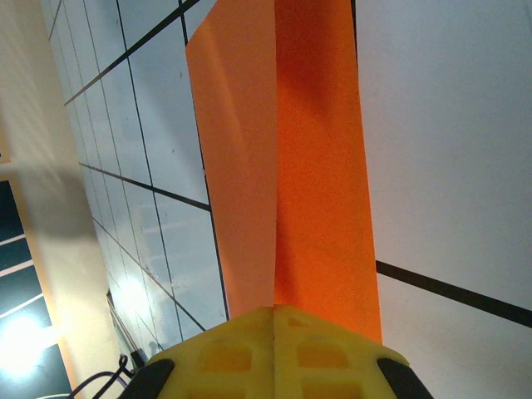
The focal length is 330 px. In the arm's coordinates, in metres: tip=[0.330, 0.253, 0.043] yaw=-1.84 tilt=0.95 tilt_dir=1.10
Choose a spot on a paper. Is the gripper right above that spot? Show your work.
Paper: pixel (320, 166)
Spot straight below the gripper: (342, 290)
Offset right in the image ≈ -0.010 m
Offset up in the image ≈ 0.041 m
Image right, in the arm's axes = (cos(yaw), sin(yaw)) = (cos(-1.84), sin(-1.84)) = (-0.266, -0.964)
Image up, in the arm's axes = (-sin(yaw), cos(yaw)) = (0.964, -0.266)
Move = offset right × image right + offset up × image up = -0.010 × (-0.266, -0.964) + 0.041 × (0.964, -0.266) = (0.042, -0.001) m
New position = tip + move = (0.330, 0.253) + (0.042, -0.001) = (0.372, 0.252) m
Length of the move = √(0.042² + (-0.001)²) = 0.042 m
Lined up (within 0.02 m)? 0.042 ≥ 0.02, so no
